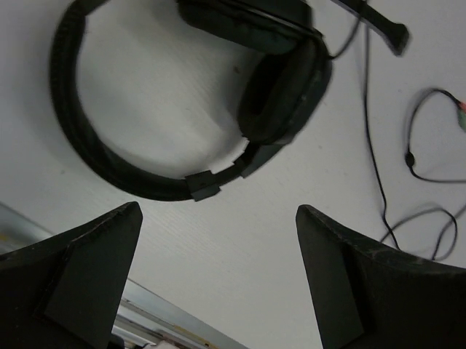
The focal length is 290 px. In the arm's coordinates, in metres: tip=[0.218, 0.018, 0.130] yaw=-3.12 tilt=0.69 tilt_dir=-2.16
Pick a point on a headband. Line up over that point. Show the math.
Headband: pixel (202, 186)
Spot straight below the gripper: (166, 156)
Error right in the image ≈ 0.023 m
Error up in the image ≈ -0.021 m
Image right, in the arm's axes = (cos(yaw), sin(yaw)) = (cos(-3.12), sin(-3.12)) = (-1.000, -0.022)
Image up, in the arm's axes = (-sin(yaw), cos(yaw)) = (0.022, -1.000)
Move = error right × image right + error up × image up = 0.023 × (-1.000, -0.022) + (-0.021) × (0.022, -1.000) = (-0.023, 0.020) m
New position = tip + move = (0.218, 0.018) + (-0.023, 0.020) = (0.195, 0.038) m
Length of the move = √((-0.023)² + 0.020²) = 0.030 m
Lined up before the move (within 0.02 m)? 0.030 ≥ 0.02, so no
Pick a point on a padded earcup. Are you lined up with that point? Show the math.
Padded earcup: pixel (281, 94)
Spot straight below the gripper: (166, 156)
Error right in the image ≈ 0.069 m
Error up in the image ≈ 0.054 m
Image right, in the arm's axes = (cos(yaw), sin(yaw)) = (cos(-3.12), sin(-3.12)) = (-1.000, -0.022)
Image up, in the arm's axes = (-sin(yaw), cos(yaw)) = (0.022, -1.000)
Move = error right × image right + error up × image up = 0.069 × (-1.000, -0.022) + 0.054 × (0.022, -1.000) = (-0.068, -0.056) m
New position = tip + move = (0.218, 0.018) + (-0.068, -0.056) = (0.150, -0.038) m
Length of the move = √((-0.068)² + (-0.056)²) = 0.088 m
Lined up (within 0.02 m)? 0.088 ≥ 0.02, so no
